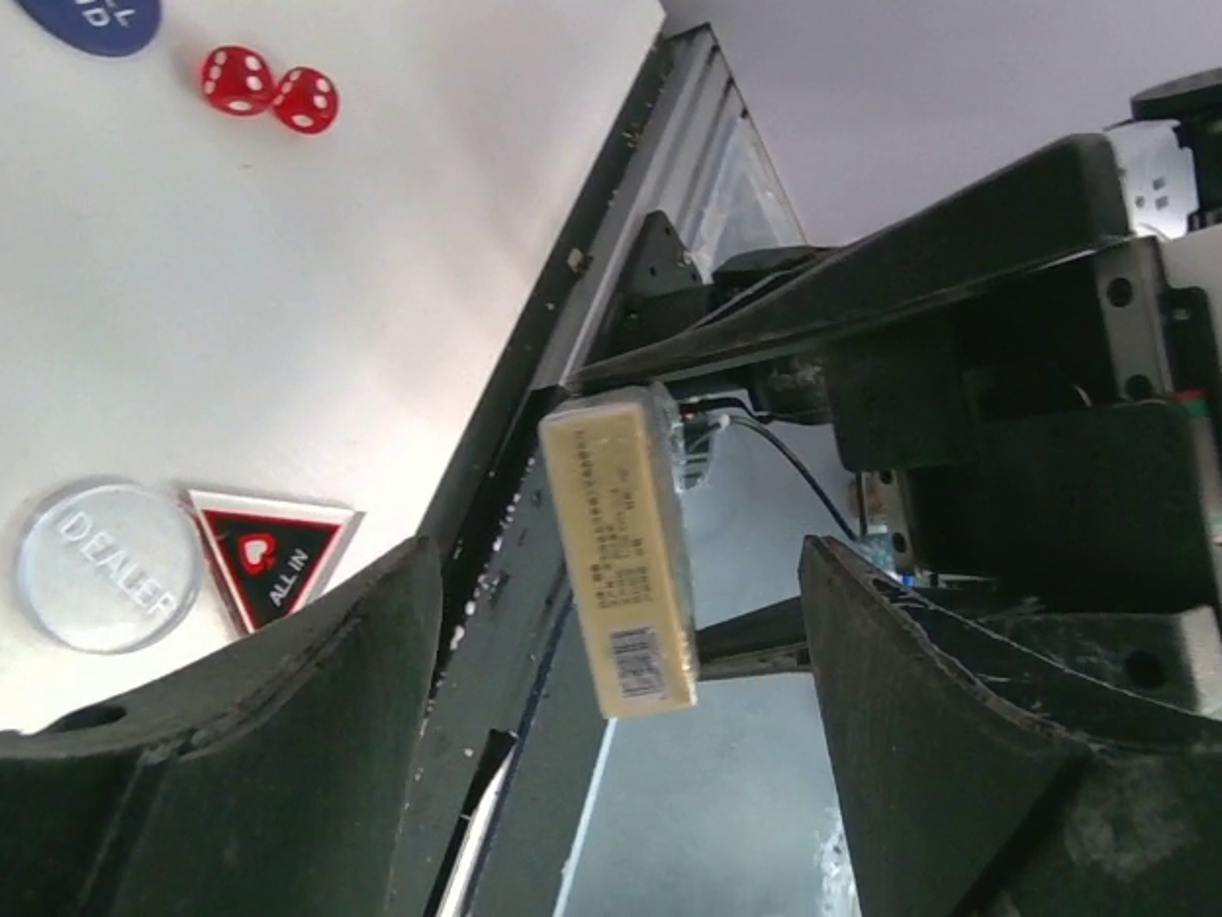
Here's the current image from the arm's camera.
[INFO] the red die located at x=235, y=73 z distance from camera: 28.7 cm
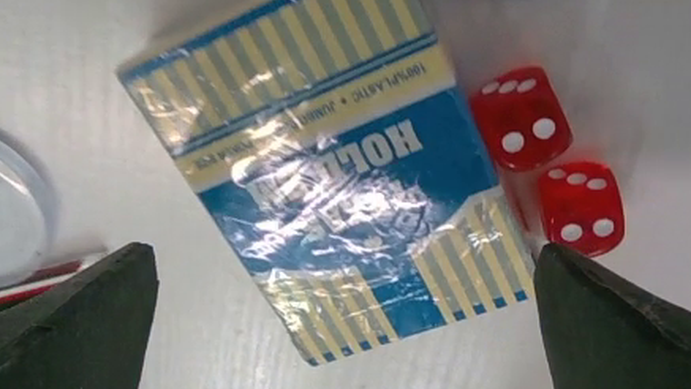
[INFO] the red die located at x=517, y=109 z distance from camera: 14.8 cm
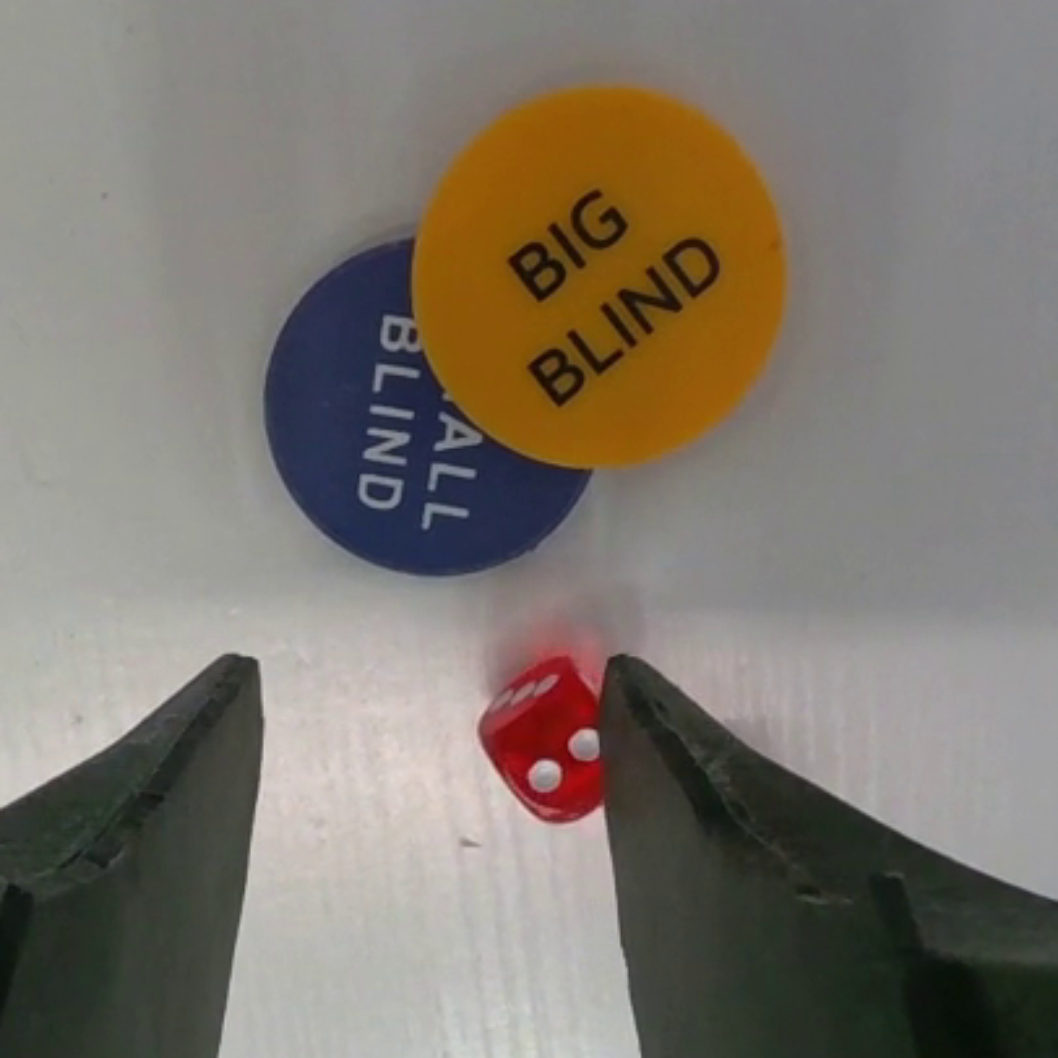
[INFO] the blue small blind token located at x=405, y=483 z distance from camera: 16.0 cm
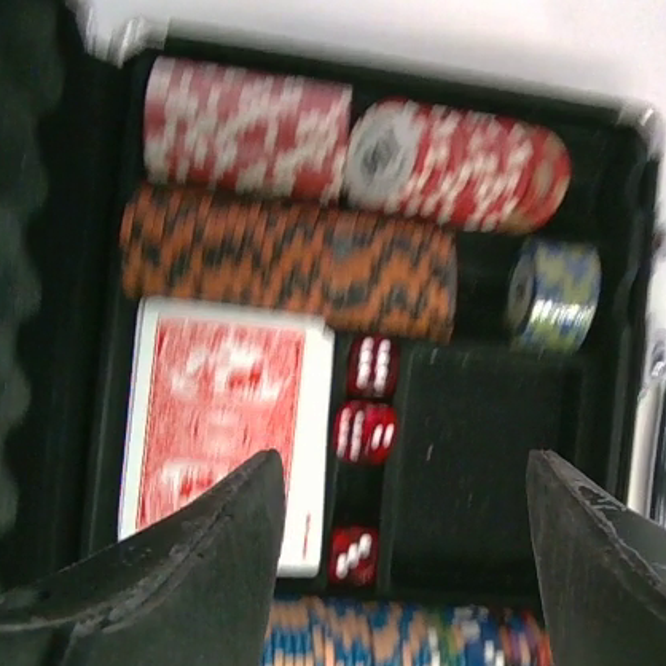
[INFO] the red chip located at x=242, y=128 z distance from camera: 23.1 cm
